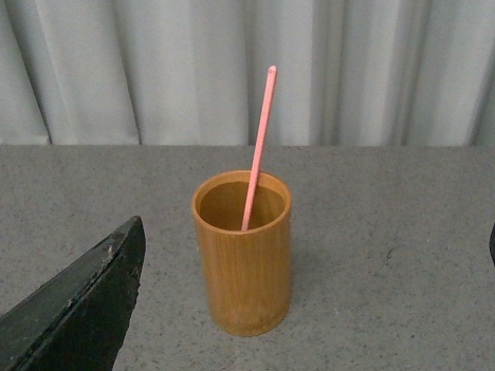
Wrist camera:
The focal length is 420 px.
| approach-axis distance from the fingertips to the cup near (245, 263) | 6.3 inches |
| Aim at the cup near (245, 263) image vertical direction | Down |
| required lateral move for the cup near (245, 263) | Left |
